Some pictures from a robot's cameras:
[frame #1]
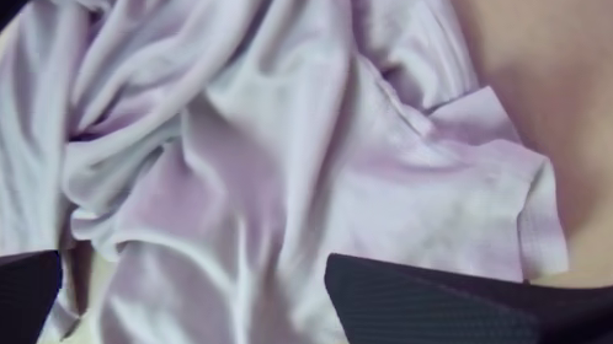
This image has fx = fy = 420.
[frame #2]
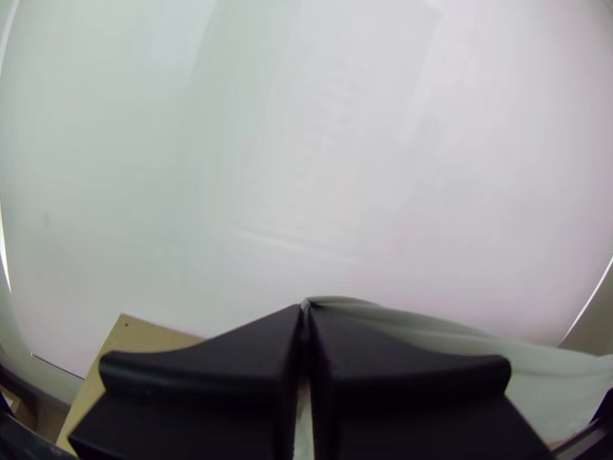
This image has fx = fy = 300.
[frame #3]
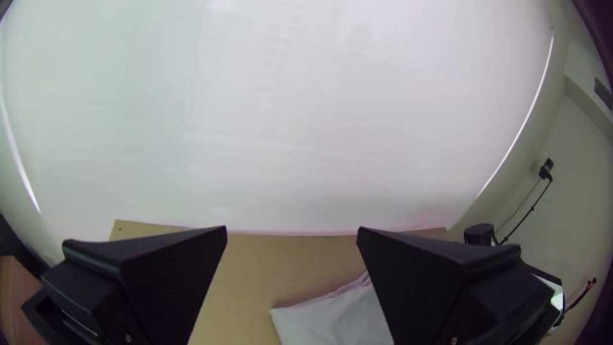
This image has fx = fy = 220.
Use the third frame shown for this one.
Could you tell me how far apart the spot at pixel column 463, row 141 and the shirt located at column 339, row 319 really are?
62.7 centimeters

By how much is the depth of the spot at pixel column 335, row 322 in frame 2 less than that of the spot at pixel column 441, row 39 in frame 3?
24.4 centimeters

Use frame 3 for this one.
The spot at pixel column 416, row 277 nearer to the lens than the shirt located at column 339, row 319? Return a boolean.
true

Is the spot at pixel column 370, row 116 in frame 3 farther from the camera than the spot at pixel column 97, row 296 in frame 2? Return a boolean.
false

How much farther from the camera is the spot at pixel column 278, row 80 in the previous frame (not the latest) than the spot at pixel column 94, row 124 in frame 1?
15.3 centimeters

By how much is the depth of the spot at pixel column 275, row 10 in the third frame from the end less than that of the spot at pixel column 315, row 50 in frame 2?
19.0 centimeters

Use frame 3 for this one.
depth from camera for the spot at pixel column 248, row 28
26.8 centimeters

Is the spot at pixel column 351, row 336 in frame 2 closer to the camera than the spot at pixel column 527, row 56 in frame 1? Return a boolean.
true

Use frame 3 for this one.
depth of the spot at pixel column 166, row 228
47.0 centimeters

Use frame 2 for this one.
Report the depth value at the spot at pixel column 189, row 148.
40.0 centimeters

